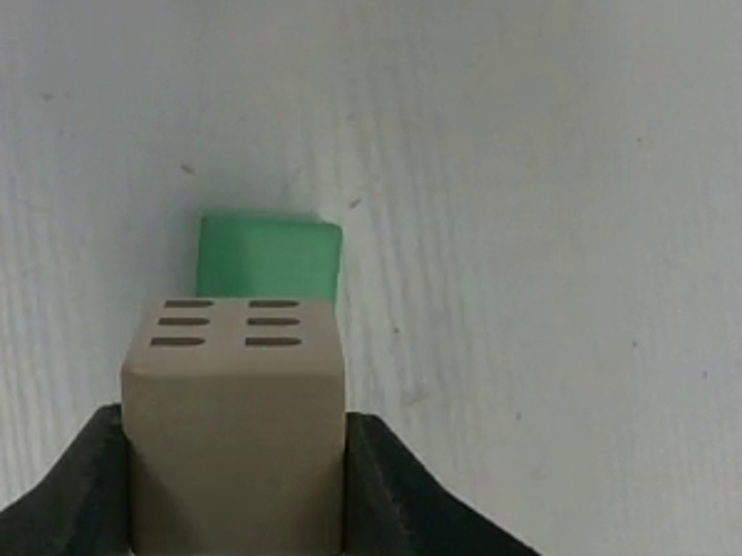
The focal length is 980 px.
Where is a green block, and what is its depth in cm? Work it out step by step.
Location: (254, 254)
Edges: (200, 253), (339, 256)
Apparent size = √((339 − 200)² + (256 − 253)²) = 139 px
True size ≈ 3.1 cm
Distance from the camera = focal length × true size / apparent size = 980 × 3.1 / 139 = 21.9 cm
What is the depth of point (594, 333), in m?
0.241
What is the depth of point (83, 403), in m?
0.231
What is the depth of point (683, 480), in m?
0.247
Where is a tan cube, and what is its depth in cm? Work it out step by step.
Location: (232, 383)
Edges: (125, 428), (343, 428)
Apparent size = 343 − 125 = 218 px
True size ≈ 3.0 cm
Distance from the camera = focal length × true size / apparent size = 980 × 3.0 / 218 = 13.5 cm
